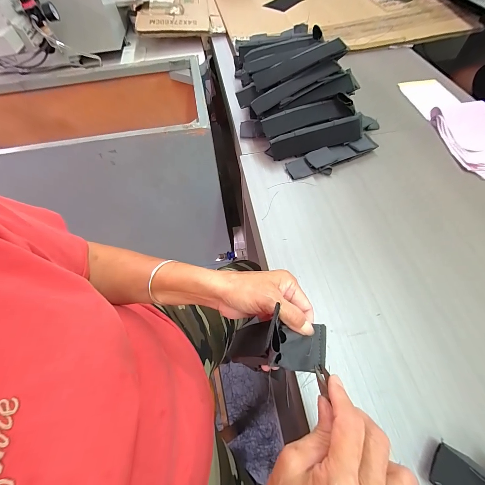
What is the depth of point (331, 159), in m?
0.48
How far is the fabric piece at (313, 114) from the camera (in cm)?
48.0
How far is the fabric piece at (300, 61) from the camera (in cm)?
49.4
